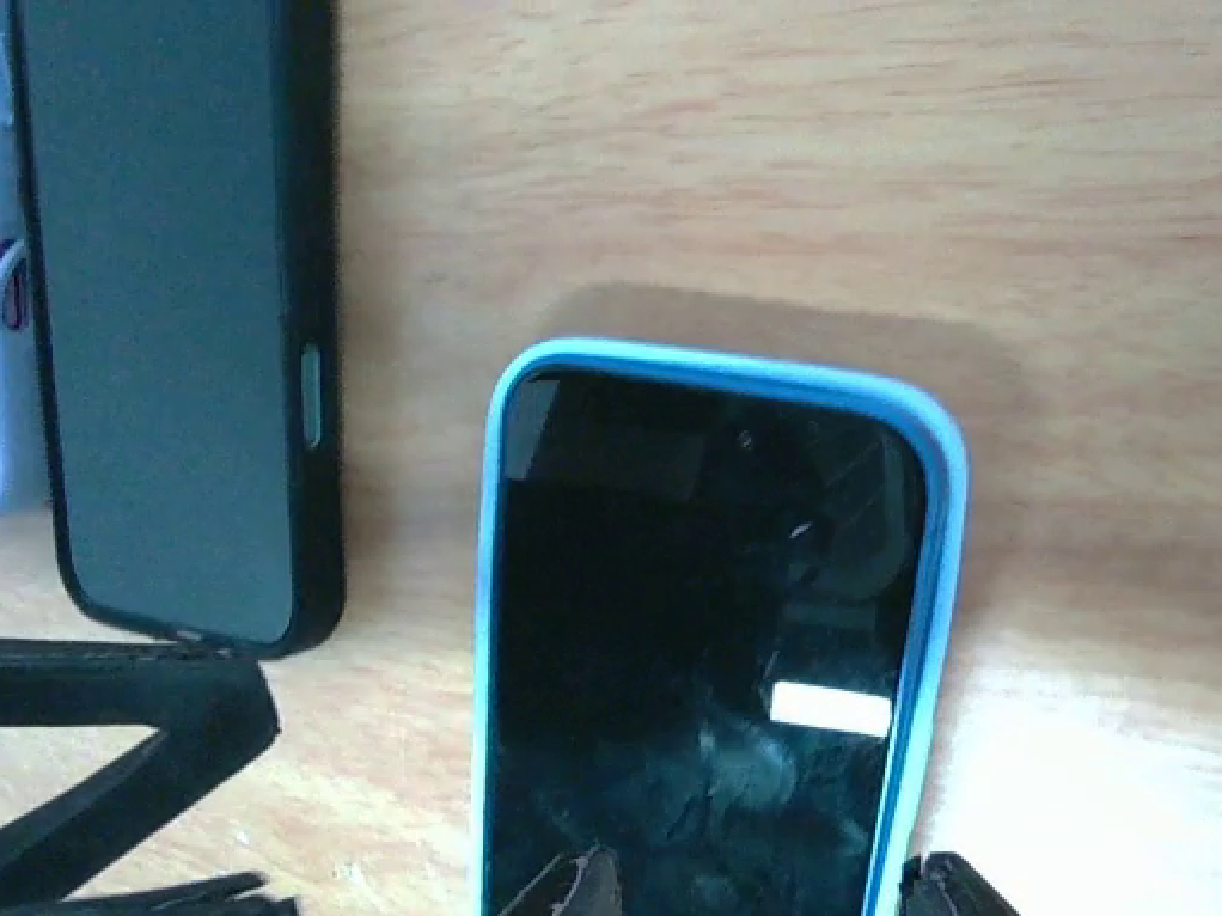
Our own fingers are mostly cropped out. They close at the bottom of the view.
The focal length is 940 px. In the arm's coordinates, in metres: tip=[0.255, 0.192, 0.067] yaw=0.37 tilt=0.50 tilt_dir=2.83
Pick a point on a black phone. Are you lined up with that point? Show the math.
Black phone: at (173, 118)
Going straight down, the gripper lands at: (887, 756)
Gap right in the picture ≈ -0.136 m
Gap up in the picture ≈ 0.105 m
Picture right, in the arm's axes = (cos(yaw), sin(yaw)) = (cos(0.37), sin(0.37)) = (0.932, 0.362)
Picture up, in the arm's axes = (-sin(yaw), cos(yaw)) = (-0.362, 0.932)
Move = gap right · picture right + gap up · picture up = -0.136 · (0.932, 0.362) + 0.105 · (-0.362, 0.932) = (-0.165, 0.049) m
Target = tip + move = (0.255, 0.192) + (-0.165, 0.049) = (0.090, 0.241) m
Distance to move = √((-0.165)² + 0.049²) = 0.172 m
Lined up (within 0.02 m)? 0.172 ≥ 0.02, so no
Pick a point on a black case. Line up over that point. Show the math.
Black case: at (300, 60)
Going straight down, the gripper lands at: (887, 756)
Gap right in the picture ≈ -0.108 m
Gap up in the picture ≈ 0.112 m
Picture right, in the arm's axes = (cos(yaw), sin(yaw)) = (cos(0.37), sin(0.37)) = (0.932, 0.362)
Picture up, in the arm's axes = (-sin(yaw), cos(yaw)) = (-0.362, 0.932)
Move = gap right · picture right + gap up · picture up = -0.108 · (0.932, 0.362) + 0.112 · (-0.362, 0.932) = (-0.141, 0.065) m
Target = tip + move = (0.255, 0.192) + (-0.141, 0.065) = (0.114, 0.257) m
Distance to move = √((-0.141)² + 0.065²) = 0.155 m
Lined up already (within 0.02 m)? 0.155 ≥ 0.02, so no
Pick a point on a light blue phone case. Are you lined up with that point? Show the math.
Light blue phone case: at (874, 395)
Going straight down, the gripper lands at: (887, 756)
Gap right in the picture ≈ -0.003 m
Gap up in the picture ≈ 0.053 m
Picture right, in the arm's axes = (cos(yaw), sin(yaw)) = (cos(0.37), sin(0.37)) = (0.932, 0.362)
Picture up, in the arm's axes = (-sin(yaw), cos(yaw)) = (-0.362, 0.932)
Move = gap right · picture right + gap up · picture up = -0.003 · (0.932, 0.362) + 0.053 · (-0.362, 0.932) = (-0.022, 0.048) m
Target = tip + move = (0.255, 0.192) + (-0.022, 0.048) = (0.233, 0.240) m
Distance to move = √((-0.022)² + 0.048²) = 0.053 m
Lined up (within 0.02 m)? 0.053 ≥ 0.02, so no
